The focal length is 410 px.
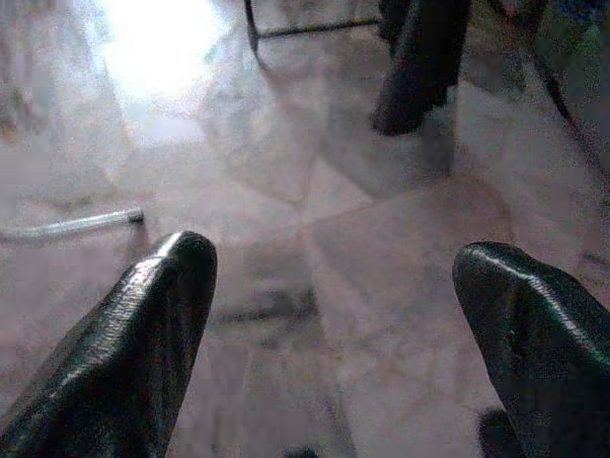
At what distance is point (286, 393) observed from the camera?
0.70 m

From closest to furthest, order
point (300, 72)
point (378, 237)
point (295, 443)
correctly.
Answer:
point (295, 443) → point (378, 237) → point (300, 72)

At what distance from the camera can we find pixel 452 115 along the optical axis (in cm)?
100.1

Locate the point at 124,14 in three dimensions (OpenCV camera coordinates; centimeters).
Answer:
(-50.8, -60.2, 116.5)

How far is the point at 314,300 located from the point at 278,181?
278 mm

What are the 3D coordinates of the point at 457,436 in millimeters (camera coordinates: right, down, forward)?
(251, 341, 666)

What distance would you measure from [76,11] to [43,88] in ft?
1.00

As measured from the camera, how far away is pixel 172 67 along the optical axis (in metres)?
1.06

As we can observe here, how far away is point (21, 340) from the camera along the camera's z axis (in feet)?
2.42

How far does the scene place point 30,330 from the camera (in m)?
0.75

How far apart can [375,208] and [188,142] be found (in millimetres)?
448

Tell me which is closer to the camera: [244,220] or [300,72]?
[244,220]

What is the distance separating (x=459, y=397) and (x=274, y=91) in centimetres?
79.1

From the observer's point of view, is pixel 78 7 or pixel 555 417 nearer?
pixel 555 417

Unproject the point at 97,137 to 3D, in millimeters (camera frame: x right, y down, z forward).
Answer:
(-473, -209, 947)

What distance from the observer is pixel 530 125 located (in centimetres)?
99.0

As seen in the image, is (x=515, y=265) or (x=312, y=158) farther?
(x=312, y=158)

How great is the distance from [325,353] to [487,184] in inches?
20.39

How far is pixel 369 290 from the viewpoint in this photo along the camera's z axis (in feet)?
2.60

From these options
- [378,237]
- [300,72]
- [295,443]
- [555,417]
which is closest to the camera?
[555,417]

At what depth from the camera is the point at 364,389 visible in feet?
2.30

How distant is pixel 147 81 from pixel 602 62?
3.303ft

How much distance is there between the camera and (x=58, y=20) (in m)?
1.15
